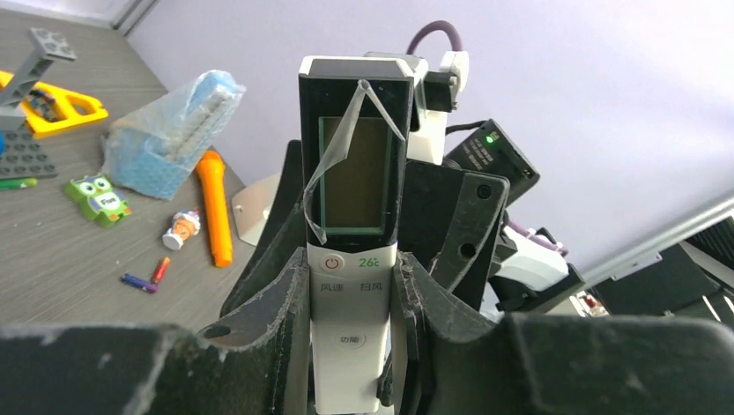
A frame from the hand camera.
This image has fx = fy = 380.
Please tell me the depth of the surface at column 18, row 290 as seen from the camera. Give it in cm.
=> It's roughly 37.3 cm from the lens.
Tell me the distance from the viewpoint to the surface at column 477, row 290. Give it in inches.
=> Looks like 8.3 in.
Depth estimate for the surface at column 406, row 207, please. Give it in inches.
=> Roughly 8.9 in from the viewpoint.
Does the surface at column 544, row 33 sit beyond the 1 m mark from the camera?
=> no
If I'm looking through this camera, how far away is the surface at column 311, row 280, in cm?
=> 12.6 cm.
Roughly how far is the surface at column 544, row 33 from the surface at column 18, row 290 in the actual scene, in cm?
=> About 85.7 cm, straight-line.
